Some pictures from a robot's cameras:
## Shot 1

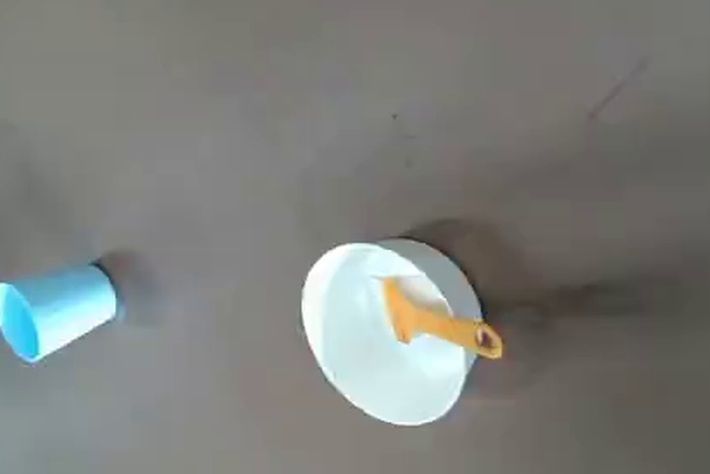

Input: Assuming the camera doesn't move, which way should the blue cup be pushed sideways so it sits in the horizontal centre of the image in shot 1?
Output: Right.
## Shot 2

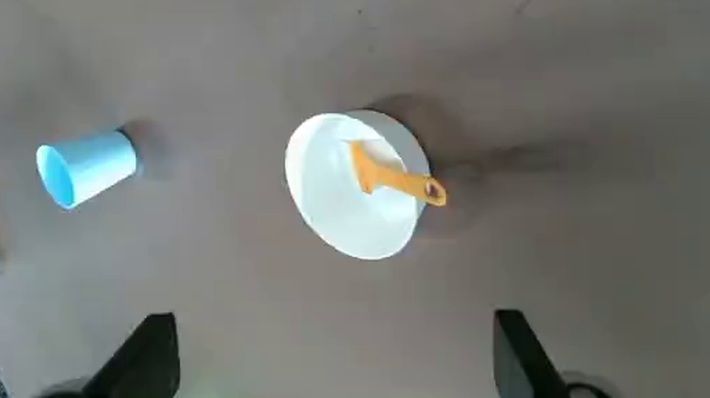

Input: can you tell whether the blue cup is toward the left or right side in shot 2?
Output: Left.
